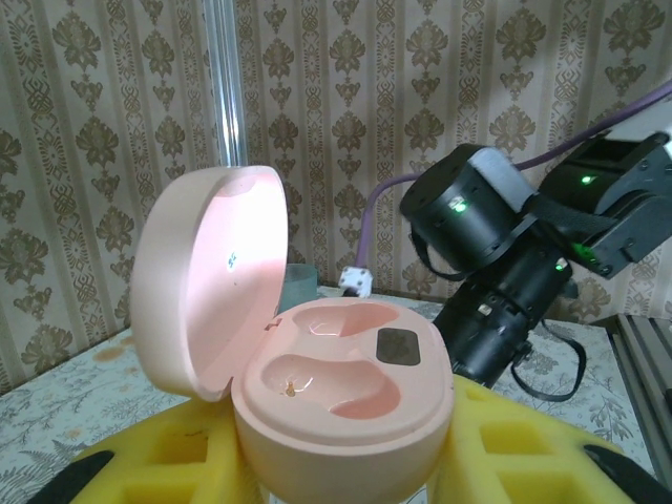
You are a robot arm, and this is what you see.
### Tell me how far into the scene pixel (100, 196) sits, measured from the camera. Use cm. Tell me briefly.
The depth of pixel (100, 196) is 61.8 centimeters.

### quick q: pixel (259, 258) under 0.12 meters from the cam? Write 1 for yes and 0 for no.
1

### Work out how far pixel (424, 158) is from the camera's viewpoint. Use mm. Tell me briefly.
Pixel (424, 158) is at a depth of 716 millimeters.

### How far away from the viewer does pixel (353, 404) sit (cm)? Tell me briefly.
Relative to the camera, pixel (353, 404) sits at a depth of 7.0 centimeters.

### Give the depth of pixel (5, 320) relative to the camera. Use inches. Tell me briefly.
The depth of pixel (5, 320) is 20.4 inches.

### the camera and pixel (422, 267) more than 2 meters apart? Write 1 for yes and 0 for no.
0

